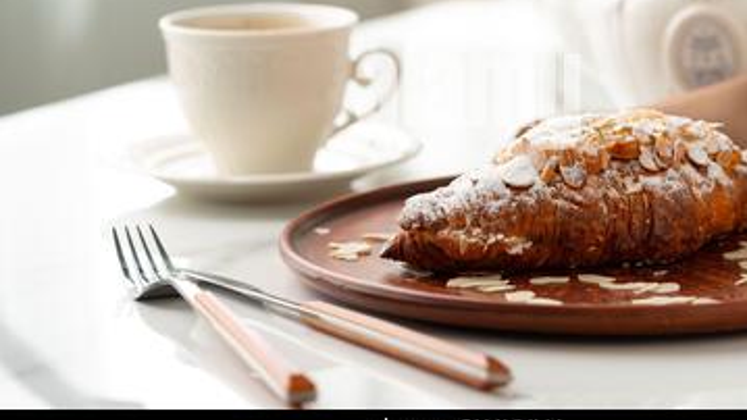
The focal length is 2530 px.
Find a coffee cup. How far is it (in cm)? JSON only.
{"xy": [269, 82], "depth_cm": 123.8}
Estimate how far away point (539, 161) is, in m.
1.05
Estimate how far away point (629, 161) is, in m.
1.05
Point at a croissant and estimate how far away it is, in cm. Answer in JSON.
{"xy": [589, 198], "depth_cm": 103.5}
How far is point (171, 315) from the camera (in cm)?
103.3
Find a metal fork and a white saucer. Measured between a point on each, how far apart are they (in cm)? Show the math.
Metal fork: pixel (207, 304), depth: about 100.4 cm
White saucer: pixel (273, 188), depth: about 121.4 cm
Offset in the image plane: about 4.2 cm
Depth offset = 121.4 - 100.4 = 21.0 cm
Distance = sqrt(offset in the image plane^2 + depth offset^2) = sqrt(4.2^2 + 21.0^2) = 21.4 cm
